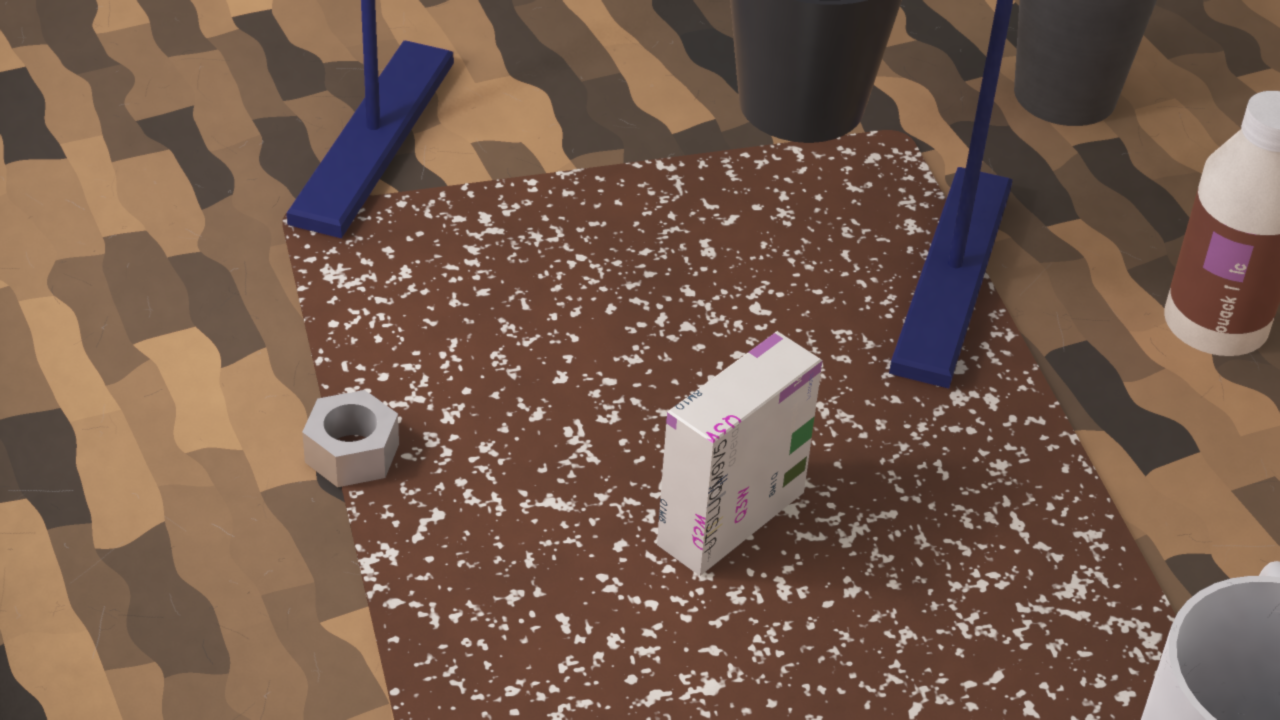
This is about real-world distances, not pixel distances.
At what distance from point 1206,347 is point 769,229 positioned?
0.229 meters

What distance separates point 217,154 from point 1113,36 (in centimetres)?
48.2

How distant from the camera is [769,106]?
1.027 metres

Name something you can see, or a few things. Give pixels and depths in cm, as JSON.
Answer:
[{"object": "nut", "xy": [345, 422], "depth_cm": 105.0}]

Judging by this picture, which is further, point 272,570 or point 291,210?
point 291,210

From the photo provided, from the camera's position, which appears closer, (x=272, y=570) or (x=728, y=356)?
(x=272, y=570)

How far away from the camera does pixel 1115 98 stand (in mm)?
1255

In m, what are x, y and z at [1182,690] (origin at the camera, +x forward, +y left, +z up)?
(0.839, -0.201, -0.123)

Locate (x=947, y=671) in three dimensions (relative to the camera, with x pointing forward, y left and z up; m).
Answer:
(0.971, -0.132, -0.134)

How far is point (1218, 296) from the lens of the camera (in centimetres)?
110.2

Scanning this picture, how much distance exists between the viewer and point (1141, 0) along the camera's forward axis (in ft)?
3.918

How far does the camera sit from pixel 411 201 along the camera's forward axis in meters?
1.181

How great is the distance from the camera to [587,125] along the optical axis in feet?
4.058

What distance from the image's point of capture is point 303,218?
1.153 m

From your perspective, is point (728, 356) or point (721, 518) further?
point (728, 356)

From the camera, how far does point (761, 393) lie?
96.6 cm

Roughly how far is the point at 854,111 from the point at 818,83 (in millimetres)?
34

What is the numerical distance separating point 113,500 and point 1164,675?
470 mm
